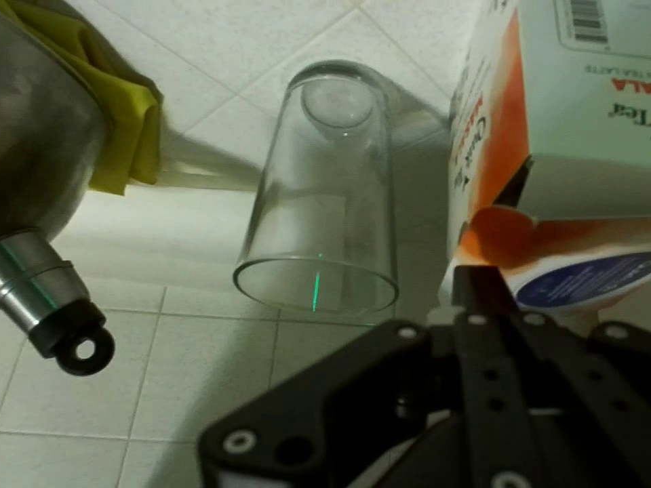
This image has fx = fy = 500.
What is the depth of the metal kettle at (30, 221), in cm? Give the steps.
Actual size ≈ 15.8 cm
Endpoints: (30, 35), (30, 341)
Size in the image = 341 − 35 = 306 px
Distance = focal length × actual size / size in the image = 500 × 15.8 / 306 = 25.8 cm
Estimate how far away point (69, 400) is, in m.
0.432
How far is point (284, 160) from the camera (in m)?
0.270
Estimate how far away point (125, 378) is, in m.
0.442
